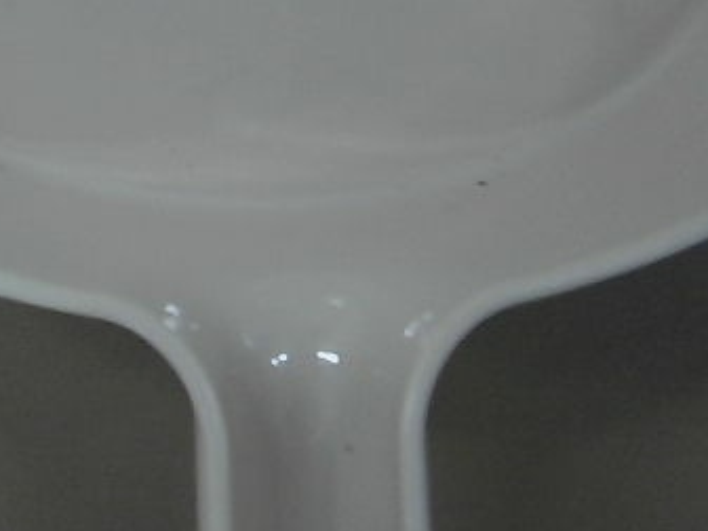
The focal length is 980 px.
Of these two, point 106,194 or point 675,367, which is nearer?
point 106,194

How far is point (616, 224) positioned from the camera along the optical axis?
16.5cm

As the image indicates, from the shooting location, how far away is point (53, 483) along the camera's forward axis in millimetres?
201

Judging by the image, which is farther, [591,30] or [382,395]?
[591,30]

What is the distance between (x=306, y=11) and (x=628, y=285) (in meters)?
0.088

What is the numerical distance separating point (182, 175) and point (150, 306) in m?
0.035

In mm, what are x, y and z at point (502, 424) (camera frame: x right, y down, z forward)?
(31, 33, 214)

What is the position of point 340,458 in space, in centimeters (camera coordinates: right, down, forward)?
(-0.2, 3.0, 15.7)

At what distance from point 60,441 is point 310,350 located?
0.232 ft

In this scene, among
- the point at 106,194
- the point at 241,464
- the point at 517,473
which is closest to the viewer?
the point at 241,464

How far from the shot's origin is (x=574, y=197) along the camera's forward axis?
0.570ft

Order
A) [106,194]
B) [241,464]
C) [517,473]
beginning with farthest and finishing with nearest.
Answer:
1. [517,473]
2. [106,194]
3. [241,464]

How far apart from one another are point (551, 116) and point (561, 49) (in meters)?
0.014

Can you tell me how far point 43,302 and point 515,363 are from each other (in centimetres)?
10.3

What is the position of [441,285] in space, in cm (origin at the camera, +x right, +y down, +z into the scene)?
(1.4, 0.3, 16.4)

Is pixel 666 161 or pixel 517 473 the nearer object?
pixel 666 161

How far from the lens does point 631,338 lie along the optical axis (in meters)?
0.215

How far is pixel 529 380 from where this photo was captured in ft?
0.701

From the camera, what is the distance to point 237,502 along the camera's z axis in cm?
15.9

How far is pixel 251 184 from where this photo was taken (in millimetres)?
183

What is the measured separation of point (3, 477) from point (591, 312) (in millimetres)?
127

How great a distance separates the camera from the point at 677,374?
0.217 m

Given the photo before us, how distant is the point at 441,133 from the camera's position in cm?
19.0
